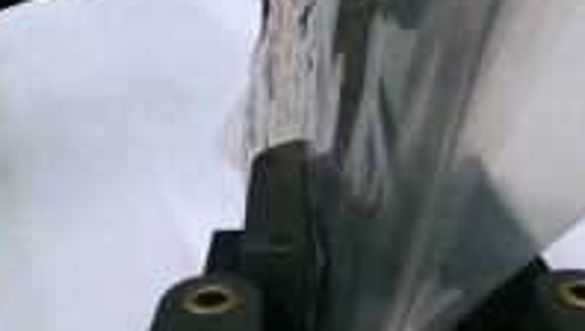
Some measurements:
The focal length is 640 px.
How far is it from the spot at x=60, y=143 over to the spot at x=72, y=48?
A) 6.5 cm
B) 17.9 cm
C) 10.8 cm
C
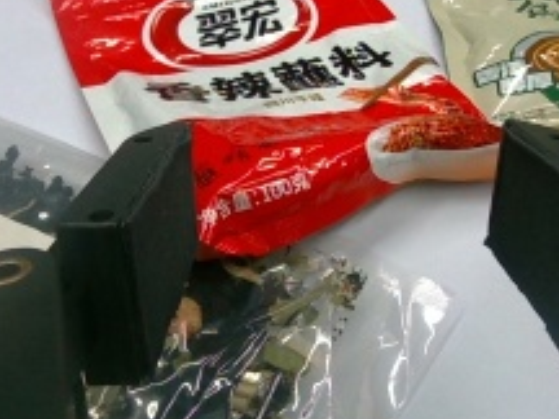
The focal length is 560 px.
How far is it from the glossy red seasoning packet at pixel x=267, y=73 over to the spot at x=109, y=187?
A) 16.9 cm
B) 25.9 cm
A
